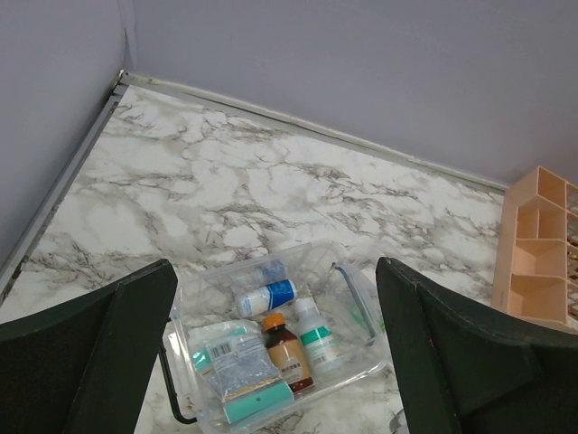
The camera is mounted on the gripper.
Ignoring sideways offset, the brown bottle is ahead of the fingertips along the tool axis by 87 mm.
